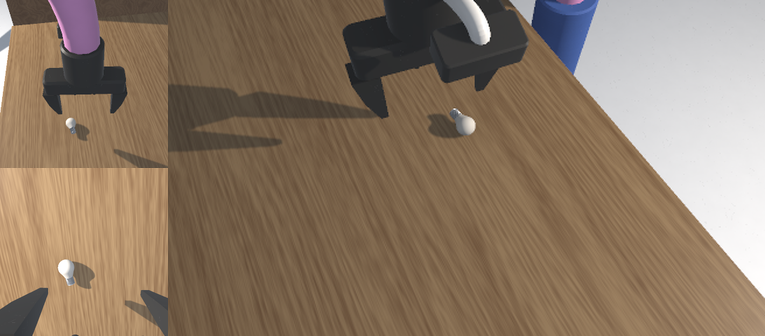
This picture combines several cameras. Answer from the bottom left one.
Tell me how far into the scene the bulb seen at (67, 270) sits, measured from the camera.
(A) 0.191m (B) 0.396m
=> (A)
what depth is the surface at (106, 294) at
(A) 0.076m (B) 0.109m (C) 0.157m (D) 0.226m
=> (D)
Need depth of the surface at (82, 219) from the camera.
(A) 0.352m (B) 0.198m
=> (B)
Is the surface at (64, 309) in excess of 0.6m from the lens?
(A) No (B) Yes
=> (A)
